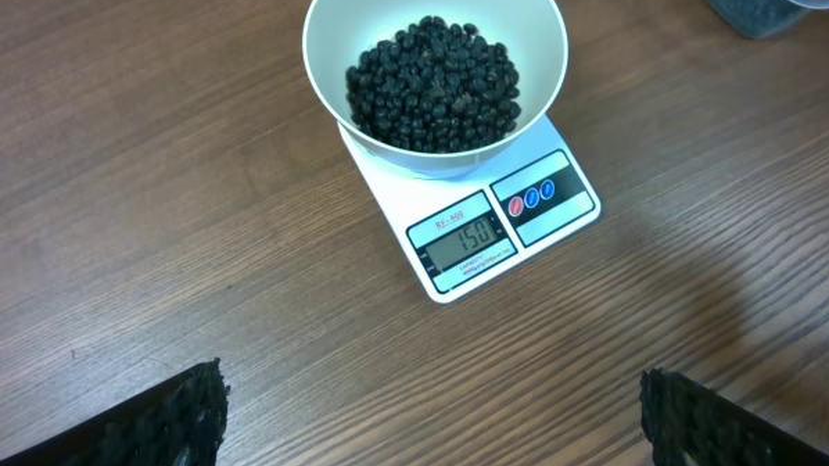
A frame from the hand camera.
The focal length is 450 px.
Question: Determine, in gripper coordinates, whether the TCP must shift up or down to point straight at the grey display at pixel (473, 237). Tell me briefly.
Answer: The gripper should go down.

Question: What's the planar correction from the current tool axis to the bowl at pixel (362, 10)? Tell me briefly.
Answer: The gripper should go 60mm to the left and 73mm up.

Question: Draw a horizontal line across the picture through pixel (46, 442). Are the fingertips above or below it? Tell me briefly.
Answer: The fingertips appear above pixel (46, 442) in the picture.

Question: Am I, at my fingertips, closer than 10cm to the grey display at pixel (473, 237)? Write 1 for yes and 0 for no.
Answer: 0

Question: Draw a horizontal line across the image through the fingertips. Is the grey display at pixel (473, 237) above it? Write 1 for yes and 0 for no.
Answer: 1.

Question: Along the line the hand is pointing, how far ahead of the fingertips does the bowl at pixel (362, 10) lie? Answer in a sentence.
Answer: Measured along the approach axis, the fingertips are short of the bowl at pixel (362, 10) by 288mm.

